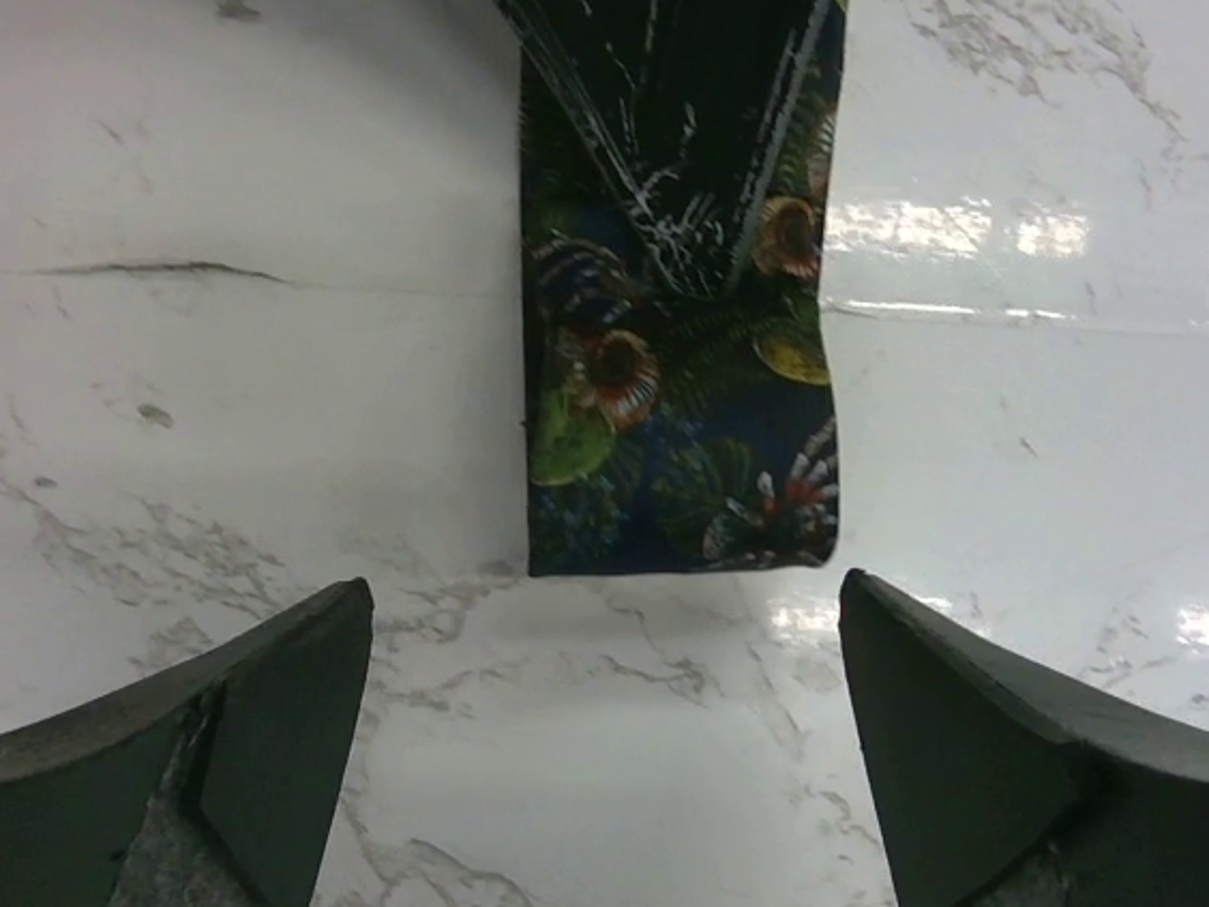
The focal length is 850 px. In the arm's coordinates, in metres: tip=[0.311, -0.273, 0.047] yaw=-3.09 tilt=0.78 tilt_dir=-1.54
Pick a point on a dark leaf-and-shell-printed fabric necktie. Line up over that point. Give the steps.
Dark leaf-and-shell-printed fabric necktie: pixel (682, 447)
Spot straight below the gripper: (603, 596)
Gap right in the image: about 0.013 m
Gap up in the image: about 0.027 m
Image right, in the arm's axes = (cos(yaw), sin(yaw)) = (cos(-3.09), sin(-3.09)) = (-0.999, -0.052)
Image up, in the arm's axes = (-sin(yaw), cos(yaw)) = (0.052, -0.999)
Move = gap right * image right + gap up * image up = 0.013 * (-0.999, -0.052) + 0.027 * (0.052, -0.999) = (-0.012, -0.028) m
New position = tip + move = (0.311, -0.273) + (-0.012, -0.028) = (0.299, -0.301) m
Distance to move = sqrt((-0.012)^2 + (-0.028)^2) = 0.030 m
Lined up to begin with (within 0.02 m)? 0.030 >= 0.02, so no
